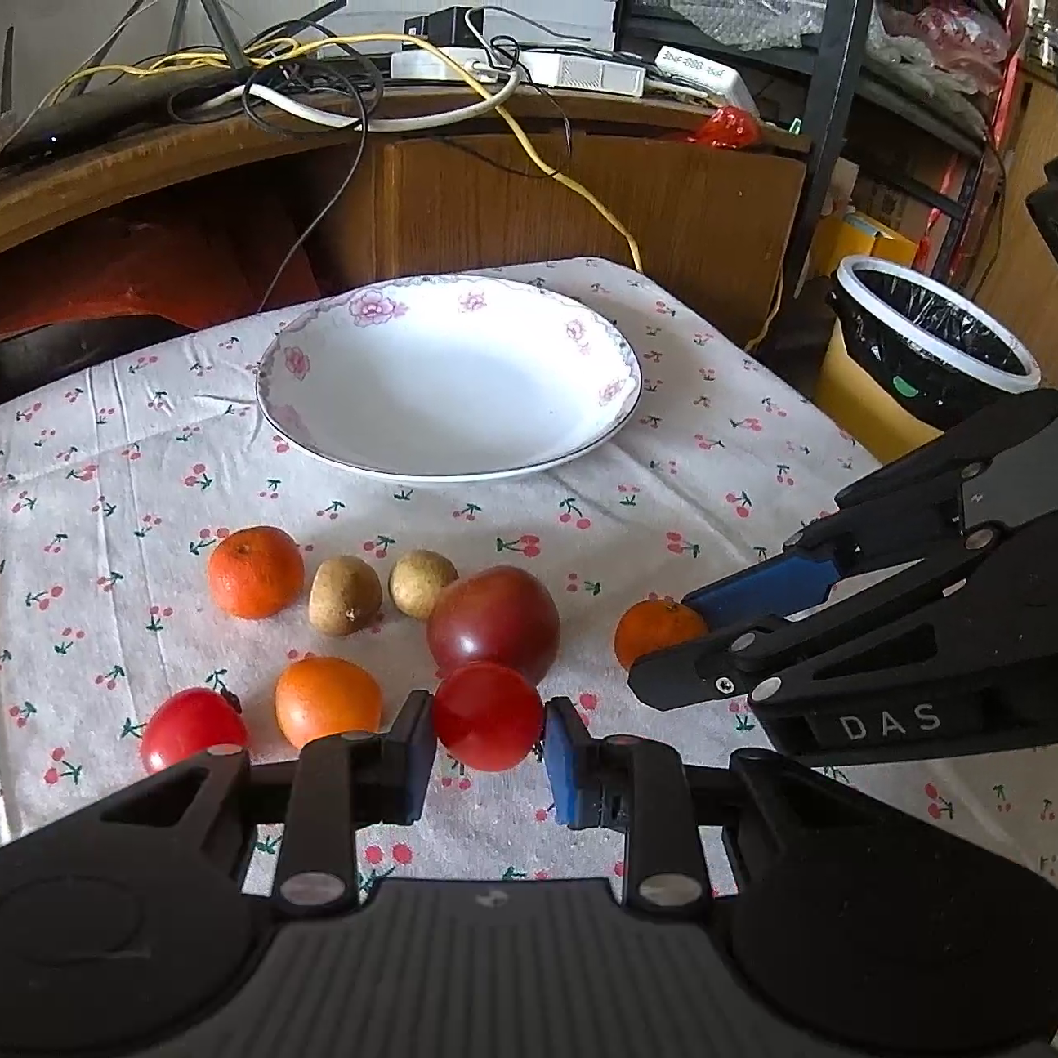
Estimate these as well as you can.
What's the minimum gripper opening that fits around the small red tomato at column 488, row 713? No need to be exact.
3 cm
Which is farther from the spot the photo was taken from, the small orange at column 256, row 569 or the small red tomato at column 488, row 713?
the small orange
